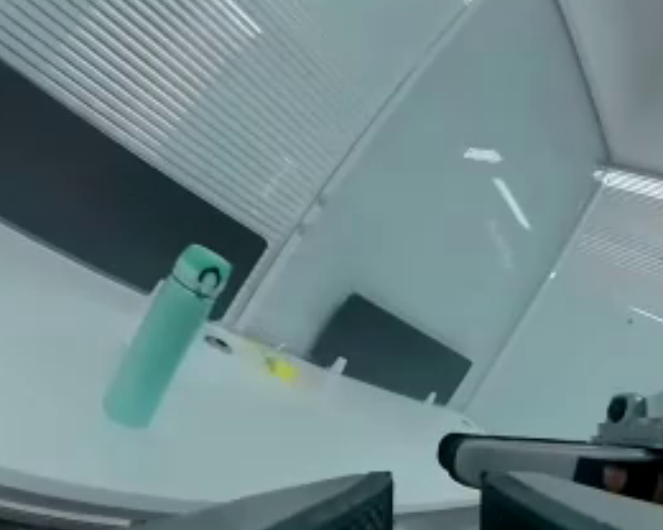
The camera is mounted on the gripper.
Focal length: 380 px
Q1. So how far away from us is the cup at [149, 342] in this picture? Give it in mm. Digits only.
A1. 437

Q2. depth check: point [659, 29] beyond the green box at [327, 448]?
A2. Not visible

